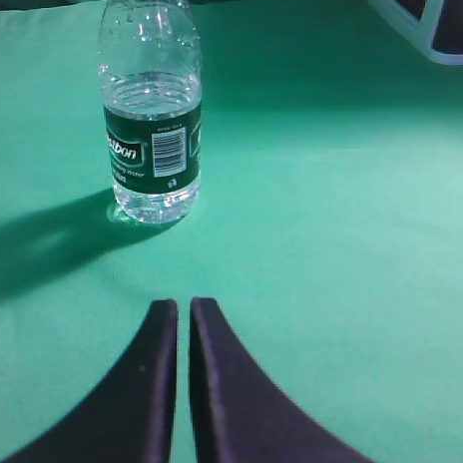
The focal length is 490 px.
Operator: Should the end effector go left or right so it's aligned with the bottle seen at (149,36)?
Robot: Easy: left.
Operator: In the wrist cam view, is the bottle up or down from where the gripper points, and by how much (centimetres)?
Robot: Target offset 6.7 cm up.
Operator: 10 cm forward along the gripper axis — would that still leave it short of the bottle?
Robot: yes
